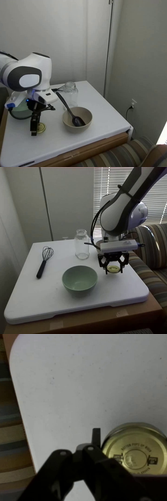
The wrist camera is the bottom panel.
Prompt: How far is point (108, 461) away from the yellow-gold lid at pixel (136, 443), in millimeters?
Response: 58 mm

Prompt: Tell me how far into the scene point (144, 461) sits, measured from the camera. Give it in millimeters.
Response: 146 mm

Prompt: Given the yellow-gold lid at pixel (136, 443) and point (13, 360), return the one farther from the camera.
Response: point (13, 360)

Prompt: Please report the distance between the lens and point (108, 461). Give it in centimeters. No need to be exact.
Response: 10 cm

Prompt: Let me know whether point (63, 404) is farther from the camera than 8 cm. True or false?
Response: true

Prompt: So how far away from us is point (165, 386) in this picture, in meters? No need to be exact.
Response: 0.17 m

